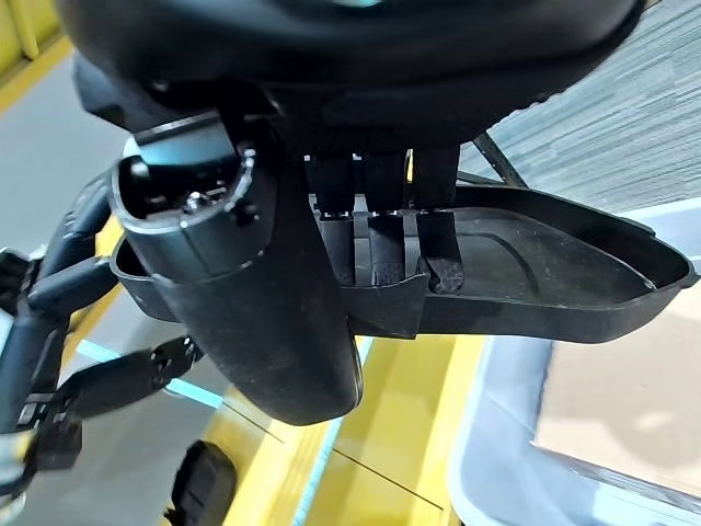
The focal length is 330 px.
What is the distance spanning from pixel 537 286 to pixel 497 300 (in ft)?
0.20

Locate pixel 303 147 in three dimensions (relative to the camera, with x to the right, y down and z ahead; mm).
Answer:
(-9, -26, 69)

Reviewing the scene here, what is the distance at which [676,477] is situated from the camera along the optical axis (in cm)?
34.2

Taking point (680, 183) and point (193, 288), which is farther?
point (680, 183)

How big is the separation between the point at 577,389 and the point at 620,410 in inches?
2.00

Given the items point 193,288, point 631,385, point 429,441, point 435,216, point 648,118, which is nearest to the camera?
point 193,288

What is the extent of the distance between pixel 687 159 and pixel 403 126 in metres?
1.29

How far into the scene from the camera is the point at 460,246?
0.18 metres

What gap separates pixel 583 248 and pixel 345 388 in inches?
6.62

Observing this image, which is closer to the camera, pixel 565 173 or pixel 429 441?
pixel 429 441

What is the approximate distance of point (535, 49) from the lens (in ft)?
0.15

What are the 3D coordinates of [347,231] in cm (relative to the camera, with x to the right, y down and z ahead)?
(0.0, -1.8, 14.2)

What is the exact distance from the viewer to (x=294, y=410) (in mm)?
89

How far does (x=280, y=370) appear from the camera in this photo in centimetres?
7.7

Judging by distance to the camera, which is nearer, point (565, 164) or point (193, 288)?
point (193, 288)

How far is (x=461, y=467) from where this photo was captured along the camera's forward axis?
40.9cm

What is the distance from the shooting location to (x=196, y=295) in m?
0.06

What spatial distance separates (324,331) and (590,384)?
51.6 cm

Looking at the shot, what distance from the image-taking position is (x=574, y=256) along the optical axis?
180 mm

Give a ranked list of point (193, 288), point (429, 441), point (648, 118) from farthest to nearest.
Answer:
1. point (648, 118)
2. point (429, 441)
3. point (193, 288)

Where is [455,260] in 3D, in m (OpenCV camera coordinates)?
(0.041, -0.005, 0.126)

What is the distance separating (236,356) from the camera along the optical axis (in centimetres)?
7.2

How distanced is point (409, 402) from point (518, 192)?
837 millimetres
